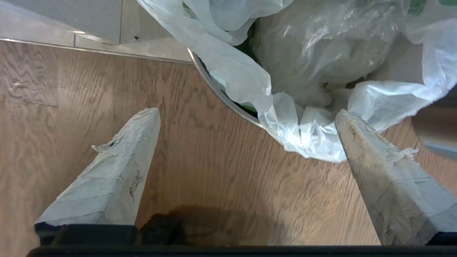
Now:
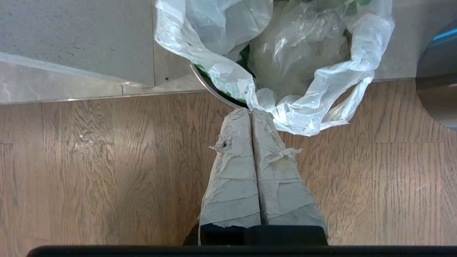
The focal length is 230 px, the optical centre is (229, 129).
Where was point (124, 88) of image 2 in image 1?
[76, 38]
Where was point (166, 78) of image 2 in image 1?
[136, 37]
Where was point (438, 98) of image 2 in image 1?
[432, 120]
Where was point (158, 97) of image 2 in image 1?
[123, 58]
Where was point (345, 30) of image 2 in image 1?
[400, 32]
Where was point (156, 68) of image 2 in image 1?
[124, 21]
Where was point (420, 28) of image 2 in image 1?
hidden
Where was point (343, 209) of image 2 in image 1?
[312, 214]
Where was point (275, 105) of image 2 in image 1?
[297, 123]
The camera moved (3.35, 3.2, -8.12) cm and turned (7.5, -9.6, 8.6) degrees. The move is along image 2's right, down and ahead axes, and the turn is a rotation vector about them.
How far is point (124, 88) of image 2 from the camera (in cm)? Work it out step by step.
Match in image 1: (76, 38)
Lens distortion: small
Corrected for the turn = (76, 38) rotated by (-7.5, 9.6, -8.6) degrees = (122, 96)
Parallax in y = 96 - 88 = 8 px, too small to triangulate
Depth by eye: about 65.4 cm
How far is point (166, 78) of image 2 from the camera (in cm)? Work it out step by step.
Match in image 1: (136, 37)
Lens distortion: small
Corrected for the turn = (136, 37) rotated by (-7.5, 9.6, -8.6) degrees = (172, 85)
Parallax in y = 85 - 78 = 7 px, too small to triangulate
Depth by eye: about 62.0 cm
